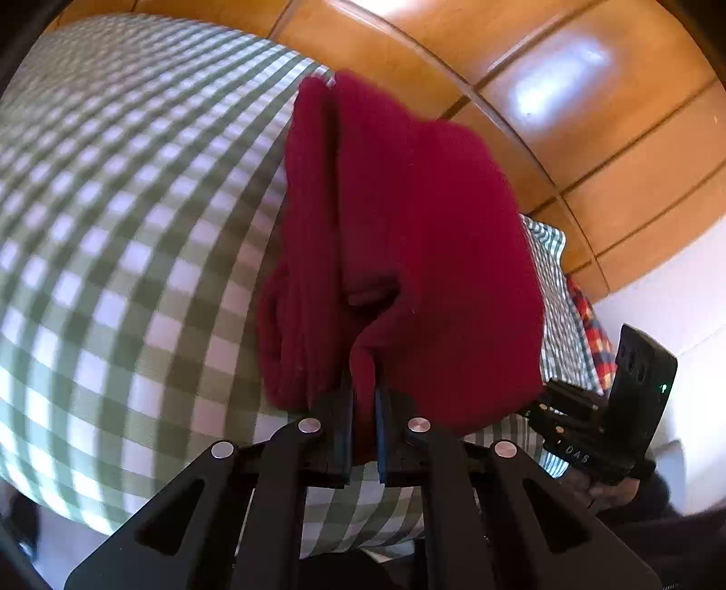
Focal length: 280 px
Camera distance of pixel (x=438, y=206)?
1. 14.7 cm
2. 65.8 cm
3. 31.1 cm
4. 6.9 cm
1
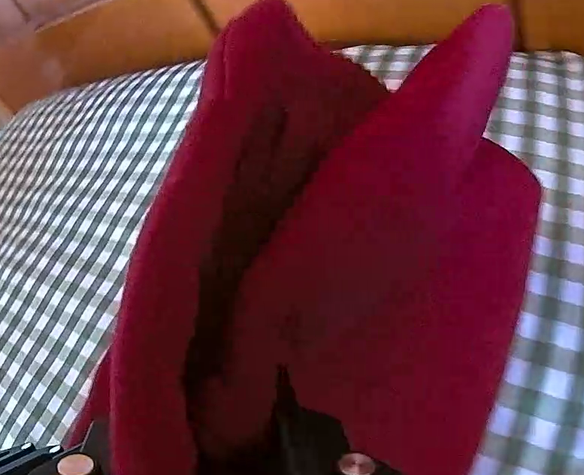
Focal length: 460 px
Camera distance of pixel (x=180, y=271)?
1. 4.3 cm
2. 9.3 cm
2
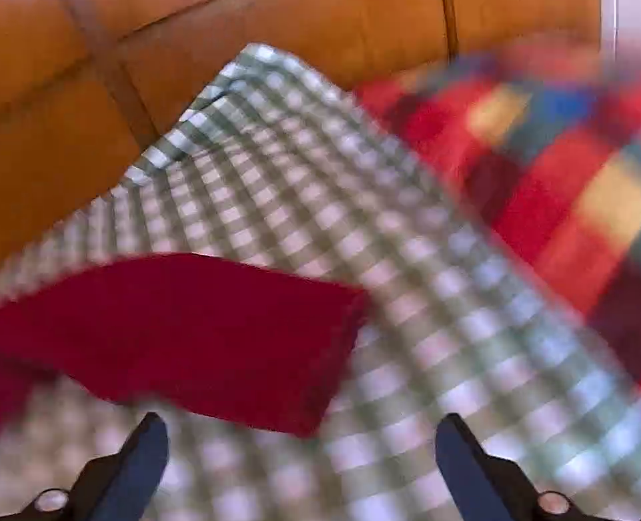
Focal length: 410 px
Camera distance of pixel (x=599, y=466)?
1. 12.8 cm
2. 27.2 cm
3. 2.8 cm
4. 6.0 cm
1
